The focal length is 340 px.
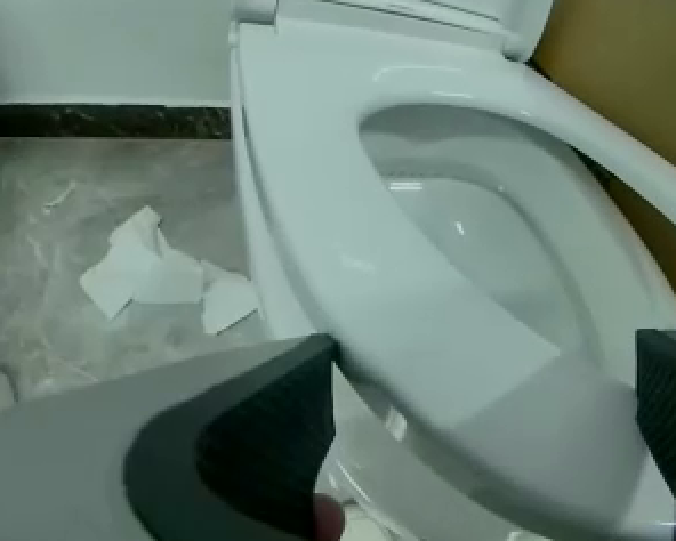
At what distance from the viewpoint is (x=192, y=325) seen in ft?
2.08

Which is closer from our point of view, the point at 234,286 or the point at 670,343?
the point at 670,343

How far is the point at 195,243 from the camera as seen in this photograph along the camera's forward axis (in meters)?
0.72

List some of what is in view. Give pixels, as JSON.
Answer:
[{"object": "toilet seat", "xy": [298, 252]}]

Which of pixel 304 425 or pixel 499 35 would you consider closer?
pixel 304 425

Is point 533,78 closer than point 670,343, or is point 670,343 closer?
point 670,343

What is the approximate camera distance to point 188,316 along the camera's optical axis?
0.64 m

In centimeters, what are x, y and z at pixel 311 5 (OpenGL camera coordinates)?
(-4.7, 25.5, -29.6)

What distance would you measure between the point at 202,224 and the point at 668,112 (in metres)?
0.80

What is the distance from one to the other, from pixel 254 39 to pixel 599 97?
15.18 inches

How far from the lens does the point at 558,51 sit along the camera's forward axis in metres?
0.34

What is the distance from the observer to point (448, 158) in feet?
1.28

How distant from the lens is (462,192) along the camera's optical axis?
1.373ft

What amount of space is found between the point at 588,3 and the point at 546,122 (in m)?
0.25

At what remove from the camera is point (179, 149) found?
80.5cm

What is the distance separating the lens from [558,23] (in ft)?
1.07

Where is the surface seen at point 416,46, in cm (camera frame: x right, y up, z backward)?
(7.1, 24.4, -32.6)
